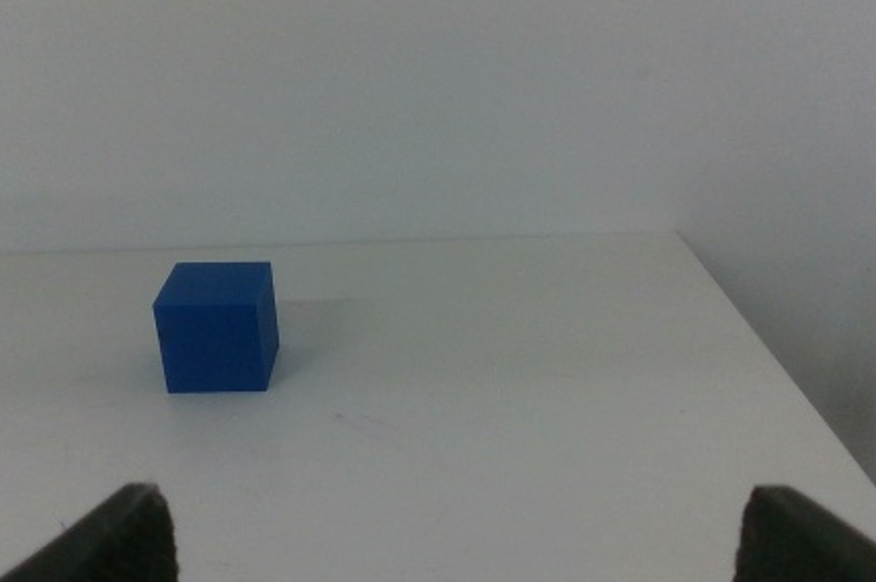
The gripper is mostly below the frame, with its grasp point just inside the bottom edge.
<question>Check whether the blue cube lies right of the TCP. Reply YES or NO.</question>
<answer>NO</answer>
<question>What distance along the pointing axis separates the jaws from the blue cube?</question>
<answer>323 mm</answer>
